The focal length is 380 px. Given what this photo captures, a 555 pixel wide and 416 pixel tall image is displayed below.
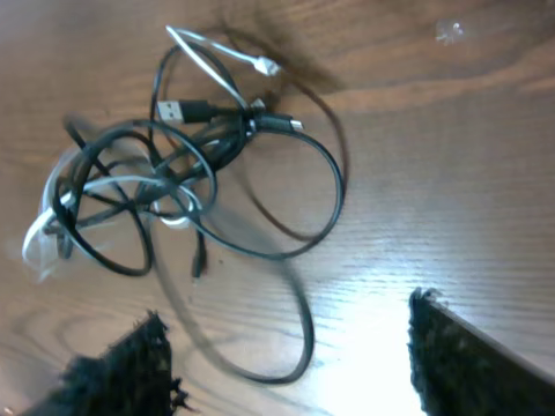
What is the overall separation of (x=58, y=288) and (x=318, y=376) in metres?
0.351

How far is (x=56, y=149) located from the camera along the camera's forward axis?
1.411 feet

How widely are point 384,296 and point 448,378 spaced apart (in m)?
0.218

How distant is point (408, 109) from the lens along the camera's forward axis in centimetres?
24.9

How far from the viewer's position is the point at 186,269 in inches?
14.33

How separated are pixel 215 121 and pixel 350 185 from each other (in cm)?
12.4

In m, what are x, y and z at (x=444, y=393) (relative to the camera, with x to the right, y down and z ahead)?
(0.031, 0.034, 0.068)

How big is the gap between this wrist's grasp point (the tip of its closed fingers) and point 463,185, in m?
0.195

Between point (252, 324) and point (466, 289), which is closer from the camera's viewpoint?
point (466, 289)

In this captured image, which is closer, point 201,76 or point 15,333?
point 201,76

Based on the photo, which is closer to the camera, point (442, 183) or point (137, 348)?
point (137, 348)

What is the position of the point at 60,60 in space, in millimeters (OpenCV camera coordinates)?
(-235, -160, 402)

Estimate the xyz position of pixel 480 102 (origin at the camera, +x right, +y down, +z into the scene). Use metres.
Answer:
(0.125, -0.065, 0.229)

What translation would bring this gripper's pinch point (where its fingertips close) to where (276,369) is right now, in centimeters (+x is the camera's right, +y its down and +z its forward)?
(0.0, 10.9, 23.7)

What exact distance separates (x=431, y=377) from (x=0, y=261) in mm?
623

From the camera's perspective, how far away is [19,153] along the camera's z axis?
0.466 meters

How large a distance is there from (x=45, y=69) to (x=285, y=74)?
0.990ft

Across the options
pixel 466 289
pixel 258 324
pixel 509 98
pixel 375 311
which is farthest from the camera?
pixel 258 324

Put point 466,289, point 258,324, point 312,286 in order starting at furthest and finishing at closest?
point 258,324 → point 312,286 → point 466,289

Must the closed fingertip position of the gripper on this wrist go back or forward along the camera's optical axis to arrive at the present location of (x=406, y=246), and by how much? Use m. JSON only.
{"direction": "forward", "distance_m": 0.168}

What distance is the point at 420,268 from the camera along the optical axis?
0.261 meters

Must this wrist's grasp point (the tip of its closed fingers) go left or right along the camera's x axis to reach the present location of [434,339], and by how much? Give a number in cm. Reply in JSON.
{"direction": "right", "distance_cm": 3.4}

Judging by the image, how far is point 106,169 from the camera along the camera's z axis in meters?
0.389

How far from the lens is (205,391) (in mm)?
379

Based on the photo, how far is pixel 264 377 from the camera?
34.0 cm

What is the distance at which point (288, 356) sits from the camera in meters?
0.324

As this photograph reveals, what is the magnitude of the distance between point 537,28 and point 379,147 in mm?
109
